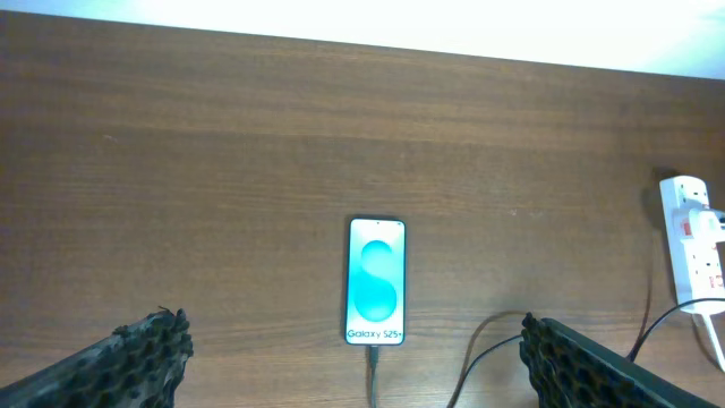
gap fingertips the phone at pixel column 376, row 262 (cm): 38.7
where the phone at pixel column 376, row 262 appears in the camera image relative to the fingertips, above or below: above
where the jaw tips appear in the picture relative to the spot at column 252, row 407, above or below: above
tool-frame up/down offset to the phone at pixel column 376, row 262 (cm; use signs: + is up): -20.6
